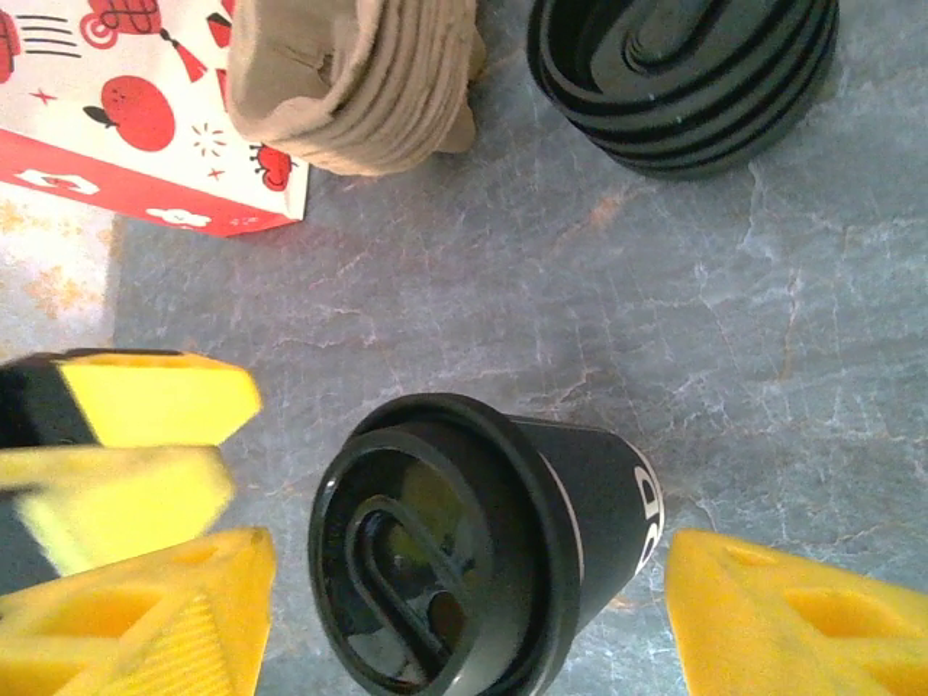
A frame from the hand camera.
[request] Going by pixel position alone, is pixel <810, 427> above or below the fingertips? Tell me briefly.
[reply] In the shot, pixel <810, 427> is above the fingertips.
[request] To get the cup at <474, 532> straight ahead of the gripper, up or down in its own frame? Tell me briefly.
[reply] Move the gripper down.
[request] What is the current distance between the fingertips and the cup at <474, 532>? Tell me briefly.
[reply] Estimated at 1.5 inches.
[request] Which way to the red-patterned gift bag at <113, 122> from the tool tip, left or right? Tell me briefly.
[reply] That's left.
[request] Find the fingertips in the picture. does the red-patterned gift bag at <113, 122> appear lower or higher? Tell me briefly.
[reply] The red-patterned gift bag at <113, 122> is higher in the picture.
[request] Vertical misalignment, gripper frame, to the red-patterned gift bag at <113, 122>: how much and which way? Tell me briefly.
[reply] The red-patterned gift bag at <113, 122> is 1.9 inches up.
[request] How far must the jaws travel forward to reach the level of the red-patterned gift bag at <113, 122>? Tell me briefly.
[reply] About 9.8 inches, forward only.
